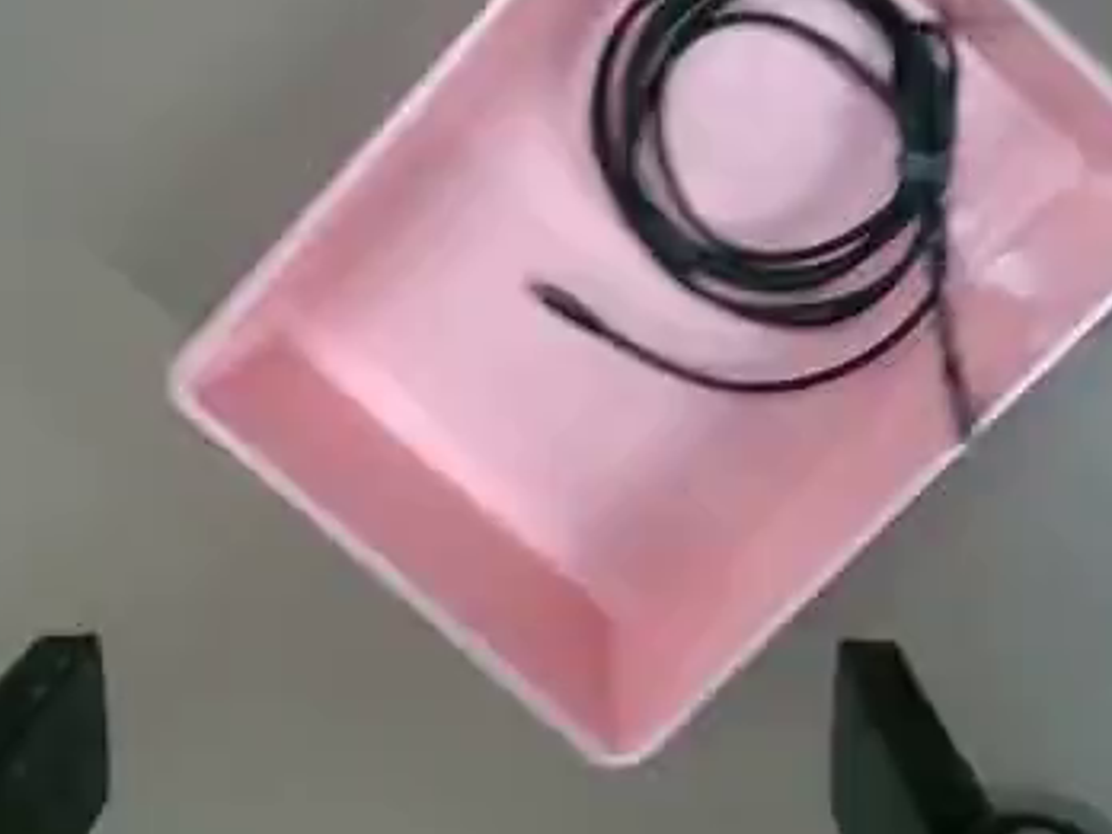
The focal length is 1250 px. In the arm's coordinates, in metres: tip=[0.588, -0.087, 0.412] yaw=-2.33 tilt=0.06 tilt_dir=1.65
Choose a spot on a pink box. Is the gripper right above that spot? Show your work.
Pink box: at (611, 525)
Going straight down, the gripper lands at: (577, 212)
Gap right in the image ≈ 0.016 m
Gap up in the image ≈ -0.149 m
Image right, in the arm's axes = (cos(yaw), sin(yaw)) = (cos(-2.33), sin(-2.33)) = (-0.688, -0.725)
Image up, in the arm's axes = (-sin(yaw), cos(yaw)) = (0.725, -0.688)
Move = gap right × image right + gap up × image up = 0.016 × (-0.688, -0.725) + (-0.149) × (0.725, -0.688) = (-0.119, 0.091) m
Goal = tip + move = (0.588, -0.087) + (-0.119, 0.091) = (0.469, 0.004) m
Distance to move = √((-0.119)² + 0.091²) = 0.150 m
Lined up (within 0.02 m)? 0.150 ≥ 0.02, so no
